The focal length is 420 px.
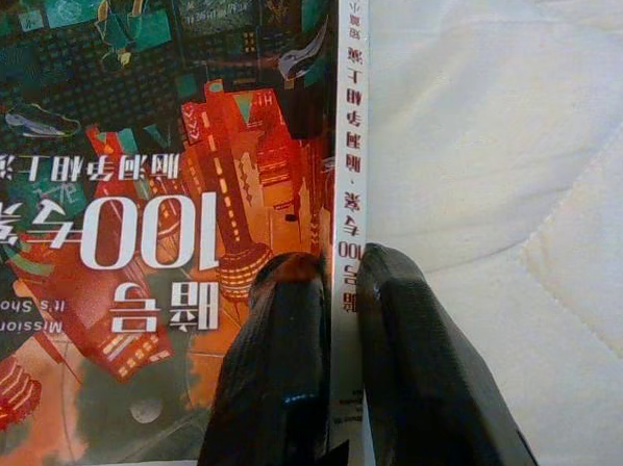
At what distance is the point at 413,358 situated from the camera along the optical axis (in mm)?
61

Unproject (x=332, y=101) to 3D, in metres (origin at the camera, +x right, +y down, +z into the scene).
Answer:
(0.005, -0.031, 0.098)

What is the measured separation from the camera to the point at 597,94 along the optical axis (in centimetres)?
13.0

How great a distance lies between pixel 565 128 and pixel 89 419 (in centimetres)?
15.3

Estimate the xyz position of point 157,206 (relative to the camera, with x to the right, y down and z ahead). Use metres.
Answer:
(-0.044, -0.008, 0.121)

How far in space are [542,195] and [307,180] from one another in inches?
2.60

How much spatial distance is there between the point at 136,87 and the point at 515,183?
0.380 feet

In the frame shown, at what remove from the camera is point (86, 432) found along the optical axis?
10.3 centimetres

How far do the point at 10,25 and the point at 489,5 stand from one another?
15.8cm

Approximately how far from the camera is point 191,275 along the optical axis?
0.114 m

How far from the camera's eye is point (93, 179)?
4.81 inches

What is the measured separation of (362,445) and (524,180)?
0.282ft

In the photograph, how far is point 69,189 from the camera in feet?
0.397

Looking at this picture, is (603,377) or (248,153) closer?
(603,377)

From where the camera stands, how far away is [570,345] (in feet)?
0.338

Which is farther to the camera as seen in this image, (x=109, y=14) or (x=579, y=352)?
(x=109, y=14)

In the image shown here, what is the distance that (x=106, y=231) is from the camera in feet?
0.385

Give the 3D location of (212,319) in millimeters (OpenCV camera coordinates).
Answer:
(-26, 23, 110)

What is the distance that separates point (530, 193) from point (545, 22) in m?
0.064

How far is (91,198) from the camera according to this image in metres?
0.120
